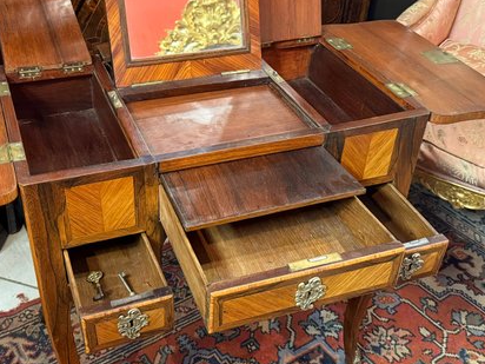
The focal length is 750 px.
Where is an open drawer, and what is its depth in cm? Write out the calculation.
Position in the image: (281, 260)
Opposite edges: (183, 270), (402, 249)
Apparent size = sqrt((402 - 183)^2 + (270 - 249)^2) = 220 px
Physical size: about 40.8 cm
Depth = focal length * physical size / apparent size = 750 * 40.8 / 220 = 139.1 cm
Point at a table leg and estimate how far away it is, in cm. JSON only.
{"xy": [55, 303], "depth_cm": 146.1}
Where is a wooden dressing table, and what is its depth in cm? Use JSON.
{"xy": [183, 121], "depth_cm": 151.2}
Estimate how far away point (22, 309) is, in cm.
205.7
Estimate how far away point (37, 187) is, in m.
1.299
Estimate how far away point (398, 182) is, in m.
1.621
